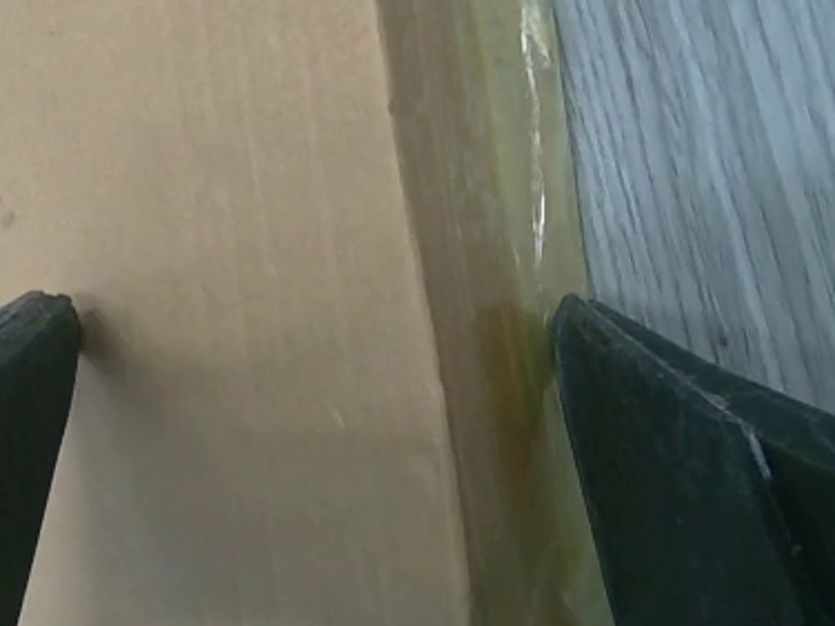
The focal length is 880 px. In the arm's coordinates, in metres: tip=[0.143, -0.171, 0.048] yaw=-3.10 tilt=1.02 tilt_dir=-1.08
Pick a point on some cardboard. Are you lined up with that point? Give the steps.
Cardboard: pixel (127, 3)
Going straight down, the gripper lands at: (315, 315)
Offset right in the image ≈ -0.026 m
Offset up in the image ≈ 0.053 m
Image right, in the arm's axes = (cos(yaw), sin(yaw)) = (cos(-3.10), sin(-3.10)) = (-0.999, -0.042)
Image up, in the arm's axes = (-sin(yaw), cos(yaw)) = (0.042, -0.999)
Move = offset right · image right + offset up · image up = -0.026 · (-0.999, -0.042) + 0.053 · (0.042, -0.999) = (0.028, -0.052) m
Goal = tip + move = (0.143, -0.171) + (0.028, -0.052) = (0.171, -0.223) m
Distance to move = √(0.028² + (-0.052)²) = 0.059 m
Lined up (within 0.02 m)? 0.059 ≥ 0.02, so no
